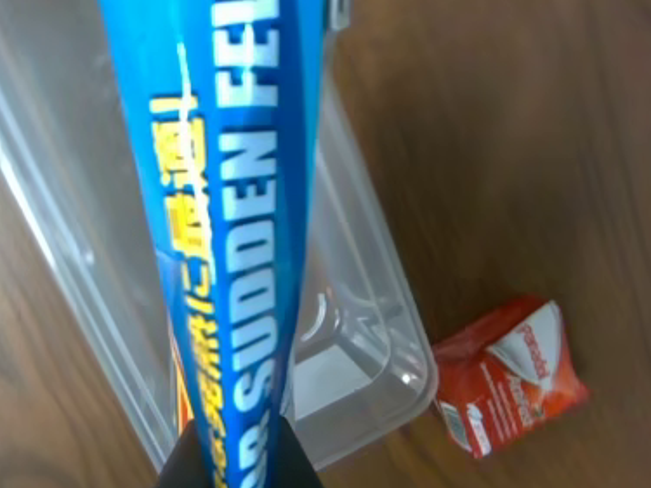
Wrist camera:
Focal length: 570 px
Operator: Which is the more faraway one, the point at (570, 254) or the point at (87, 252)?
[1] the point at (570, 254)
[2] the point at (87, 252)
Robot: [1] the point at (570, 254)
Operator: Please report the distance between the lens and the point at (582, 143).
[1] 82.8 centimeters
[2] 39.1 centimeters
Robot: [2] 39.1 centimeters
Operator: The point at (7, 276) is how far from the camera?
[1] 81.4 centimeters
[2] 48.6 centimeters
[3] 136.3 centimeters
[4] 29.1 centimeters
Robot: [4] 29.1 centimeters
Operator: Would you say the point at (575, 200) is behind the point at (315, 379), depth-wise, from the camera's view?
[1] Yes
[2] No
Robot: [1] Yes
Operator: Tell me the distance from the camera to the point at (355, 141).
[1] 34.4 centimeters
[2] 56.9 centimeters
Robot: [1] 34.4 centimeters
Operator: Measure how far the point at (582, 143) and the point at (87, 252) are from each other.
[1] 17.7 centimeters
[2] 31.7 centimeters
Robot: [2] 31.7 centimeters
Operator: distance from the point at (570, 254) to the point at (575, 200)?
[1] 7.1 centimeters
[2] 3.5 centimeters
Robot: [2] 3.5 centimeters
